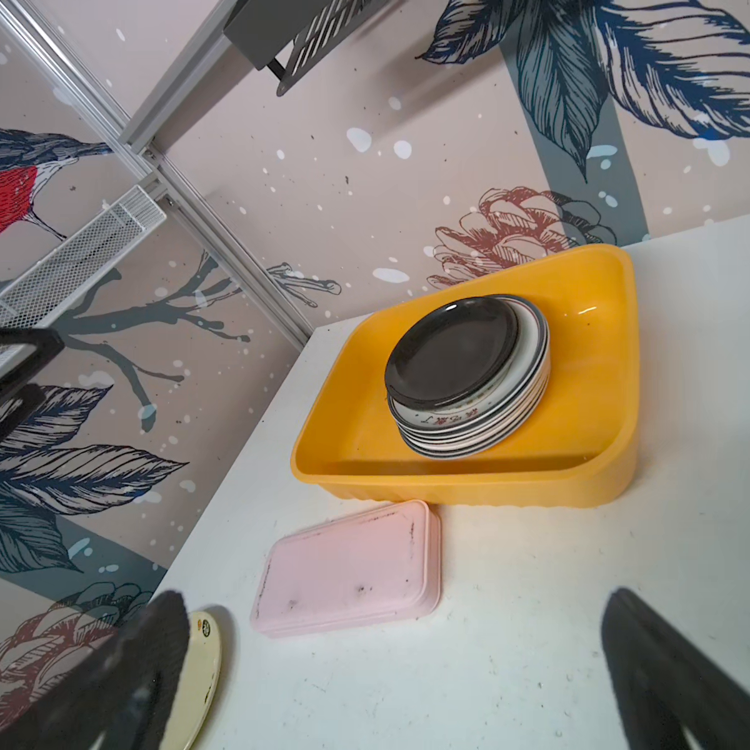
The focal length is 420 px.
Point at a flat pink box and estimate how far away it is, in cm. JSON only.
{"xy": [350, 569], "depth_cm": 37.9}
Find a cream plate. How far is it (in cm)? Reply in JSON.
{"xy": [201, 675], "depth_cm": 43.4}
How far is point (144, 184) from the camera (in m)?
0.670
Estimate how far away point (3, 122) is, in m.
0.565
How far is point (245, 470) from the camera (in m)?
0.653
